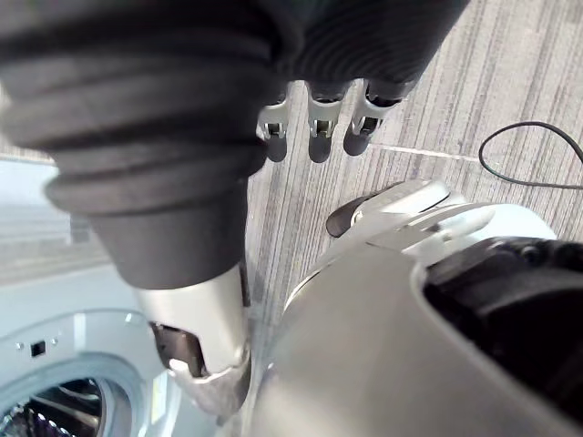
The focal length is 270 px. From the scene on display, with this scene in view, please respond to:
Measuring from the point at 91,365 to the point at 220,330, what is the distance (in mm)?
402

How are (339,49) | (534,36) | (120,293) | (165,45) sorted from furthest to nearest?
1. (534,36)
2. (120,293)
3. (339,49)
4. (165,45)

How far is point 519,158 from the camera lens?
492mm

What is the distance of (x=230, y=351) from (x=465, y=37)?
2.211 ft

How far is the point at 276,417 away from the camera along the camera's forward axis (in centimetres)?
7.9

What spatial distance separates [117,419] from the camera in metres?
0.43

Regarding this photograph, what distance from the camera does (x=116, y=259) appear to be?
0.06 metres

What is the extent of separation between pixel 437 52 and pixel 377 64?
23.27 inches

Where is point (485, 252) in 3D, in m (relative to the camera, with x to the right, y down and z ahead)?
(0.088, 0.011, 0.120)

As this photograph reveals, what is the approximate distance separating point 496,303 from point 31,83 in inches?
5.51

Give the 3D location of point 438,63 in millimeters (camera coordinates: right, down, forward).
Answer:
(292, -314, 517)

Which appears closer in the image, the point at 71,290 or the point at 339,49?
the point at 339,49

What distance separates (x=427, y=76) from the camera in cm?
52.3

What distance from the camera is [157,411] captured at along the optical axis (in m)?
0.50

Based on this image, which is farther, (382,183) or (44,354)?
(382,183)

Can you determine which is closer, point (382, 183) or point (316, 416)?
point (316, 416)

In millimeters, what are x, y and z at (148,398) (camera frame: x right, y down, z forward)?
(-237, 298, 476)

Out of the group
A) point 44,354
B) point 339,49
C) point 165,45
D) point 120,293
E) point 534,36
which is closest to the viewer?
point 165,45

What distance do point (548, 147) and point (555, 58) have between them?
0.15m

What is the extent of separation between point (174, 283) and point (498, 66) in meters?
0.66

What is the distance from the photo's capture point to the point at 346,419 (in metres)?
0.07

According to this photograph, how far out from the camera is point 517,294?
0.318ft

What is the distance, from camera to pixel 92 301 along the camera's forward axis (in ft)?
1.11
